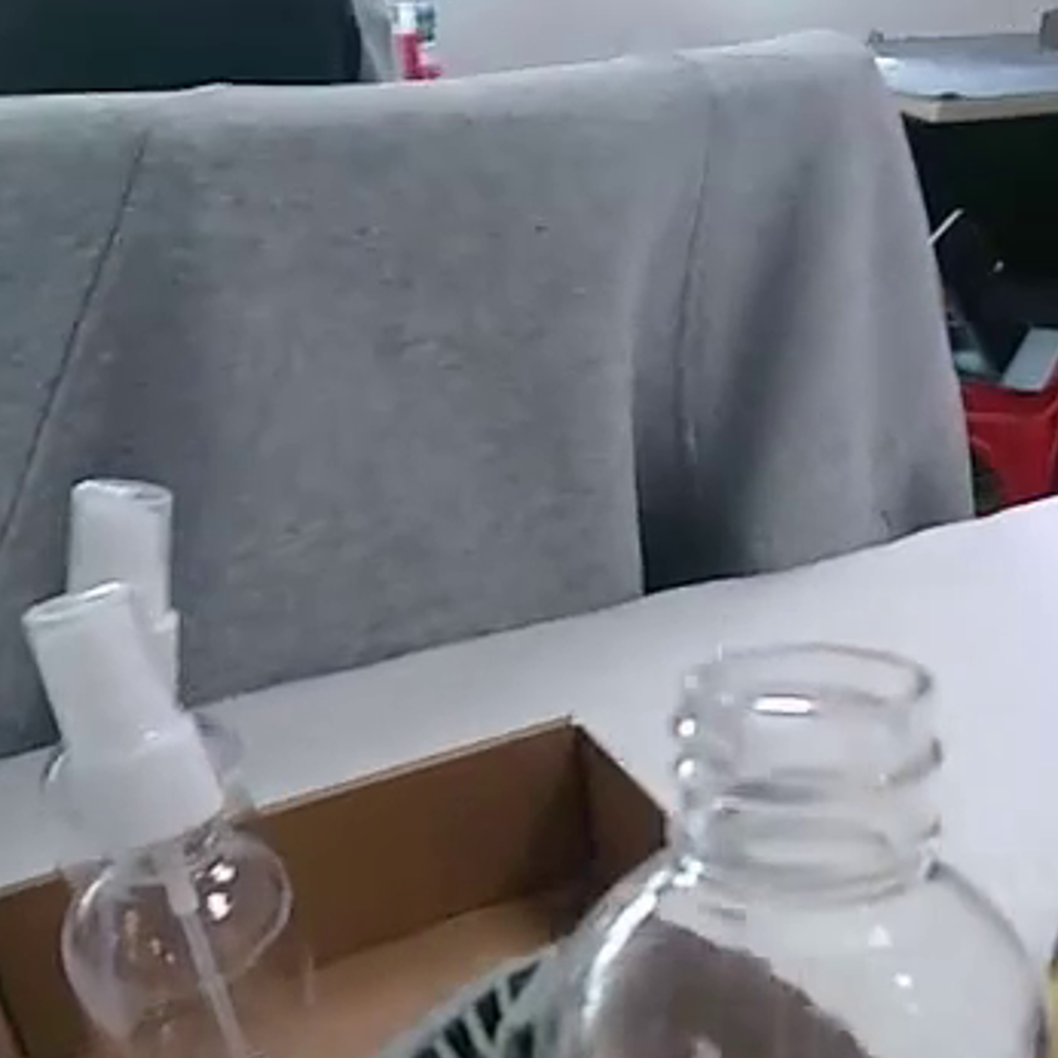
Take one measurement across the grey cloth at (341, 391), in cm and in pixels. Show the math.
Real size ≈ 19.6 cm
Edges: (321, 89), (359, 662)
Apparent size = √((359 - 321)² + (662 - 89)²) = 574 px
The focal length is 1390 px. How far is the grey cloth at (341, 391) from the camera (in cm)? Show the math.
Distance = focal length · real size / apparent size = 1390 · 19.6 / 574 = 47.5 cm
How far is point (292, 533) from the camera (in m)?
0.486
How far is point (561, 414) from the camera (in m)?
0.515
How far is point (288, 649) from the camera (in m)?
0.505
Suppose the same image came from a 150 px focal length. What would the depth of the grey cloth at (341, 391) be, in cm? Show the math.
Distance = focal length · real size / apparent size = 150 · 19.6 / 574 = 5.1 cm
